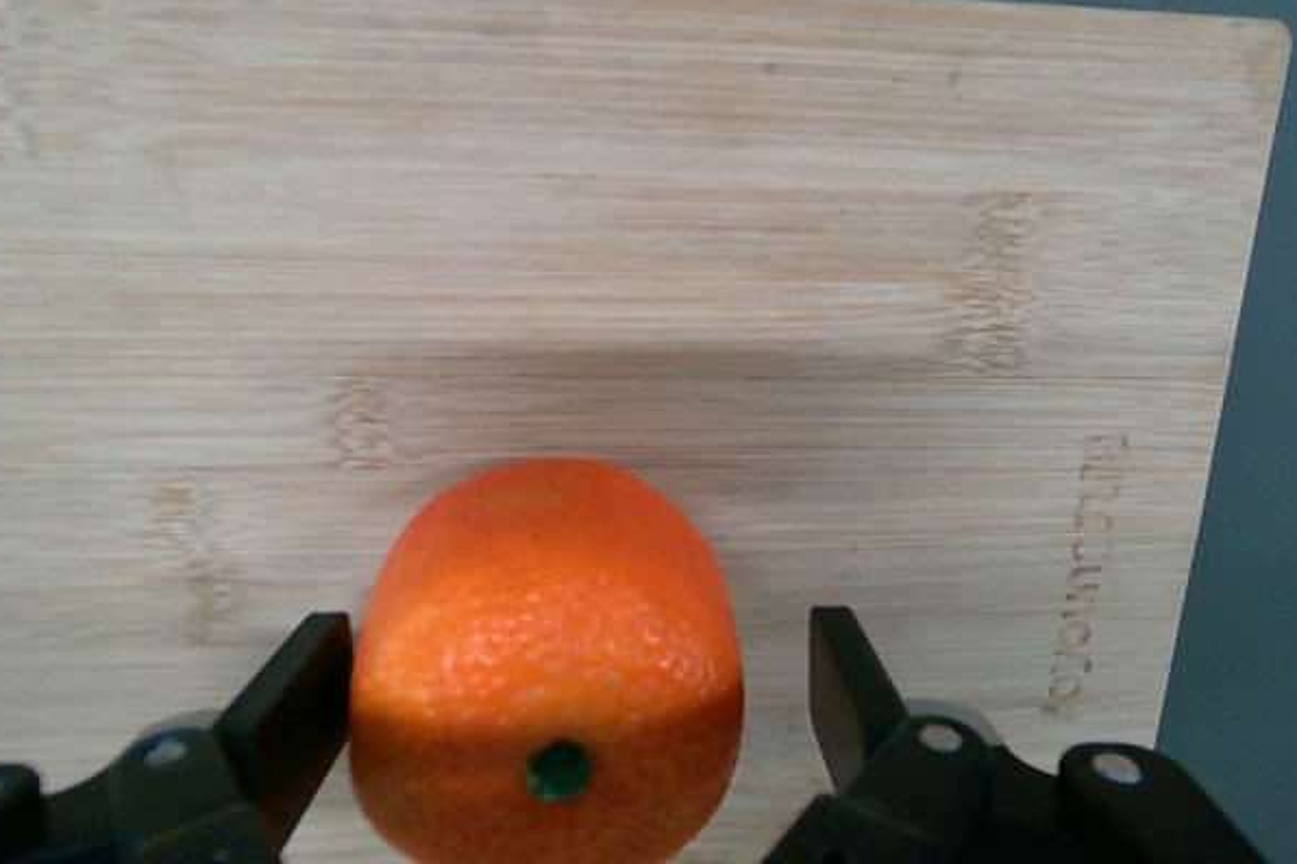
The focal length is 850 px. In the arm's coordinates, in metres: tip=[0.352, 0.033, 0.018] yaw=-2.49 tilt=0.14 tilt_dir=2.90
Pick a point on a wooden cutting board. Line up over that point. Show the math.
Wooden cutting board: at (310, 242)
Spot straight below the gripper: (584, 669)
Error right in the picture ~ -0.048 m
Error up in the picture ~ 0.084 m
Picture right, in the arm's axes = (cos(yaw), sin(yaw)) = (cos(-2.49), sin(-2.49)) = (-0.795, -0.606)
Picture up, in the arm's axes = (-sin(yaw), cos(yaw)) = (0.606, -0.795)
Move = error right * picture right + error up * picture up = -0.048 * (-0.795, -0.606) + 0.084 * (0.606, -0.795) = (0.089, -0.038) m
Goal = tip + move = (0.352, 0.033) + (0.089, -0.038) = (0.441, -0.005) m
Length of the move = sqrt(0.089**2 + (-0.038)**2) = 0.097 m
Lined up before the move (within 0.02 m)? 0.097 >= 0.02, so no
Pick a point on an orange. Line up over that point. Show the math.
Orange: at (547, 684)
Spot straight below the gripper: (584, 669)
Error right in the picture ~ -0.005 m
Error up in the picture ~ 0.026 m
Picture right, in the arm's axes = (cos(yaw), sin(yaw)) = (cos(-2.49), sin(-2.49)) = (-0.795, -0.606)
Picture up, in the arm's axes = (-sin(yaw), cos(yaw)) = (0.606, -0.795)
Move = error right * picture right + error up * picture up = -0.005 * (-0.795, -0.606) + 0.026 * (0.606, -0.795) = (0.020, -0.018) m
Goal = tip + move = (0.352, 0.033) + (0.020, -0.018) = (0.372, 0.015) m
Length of the move = sqrt(0.020**2 + (-0.018)**2) = 0.027 m
Lined up before the move (within 0.02 m)? 0.027 >= 0.02, so no
